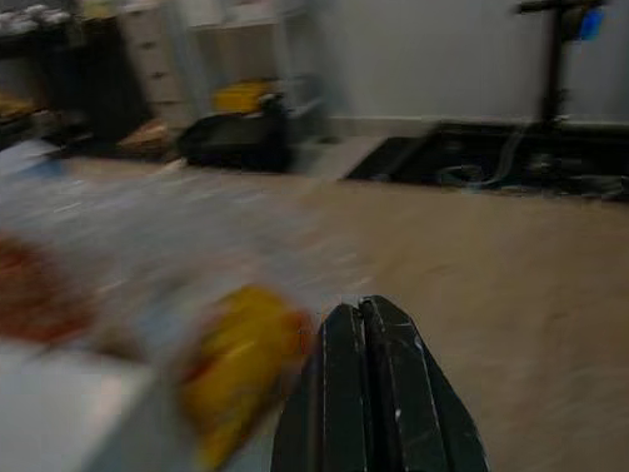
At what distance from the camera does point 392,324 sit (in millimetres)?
88

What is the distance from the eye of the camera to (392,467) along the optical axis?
6.6cm

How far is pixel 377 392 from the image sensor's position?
7.7 centimetres

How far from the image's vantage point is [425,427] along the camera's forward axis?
0.069 meters

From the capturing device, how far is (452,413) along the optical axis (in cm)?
7.1

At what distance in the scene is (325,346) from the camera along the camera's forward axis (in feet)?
0.278

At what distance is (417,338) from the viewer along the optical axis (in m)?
0.086
